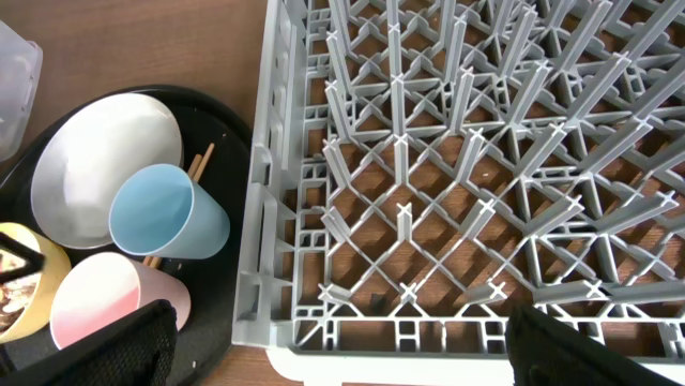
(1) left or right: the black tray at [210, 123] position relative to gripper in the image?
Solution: Left.
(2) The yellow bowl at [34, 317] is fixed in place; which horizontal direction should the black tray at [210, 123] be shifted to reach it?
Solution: Left.
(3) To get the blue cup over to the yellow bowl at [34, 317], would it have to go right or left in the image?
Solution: Left.
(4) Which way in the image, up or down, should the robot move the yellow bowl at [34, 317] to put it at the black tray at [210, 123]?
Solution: Up.
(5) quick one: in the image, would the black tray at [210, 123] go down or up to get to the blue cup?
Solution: Down.
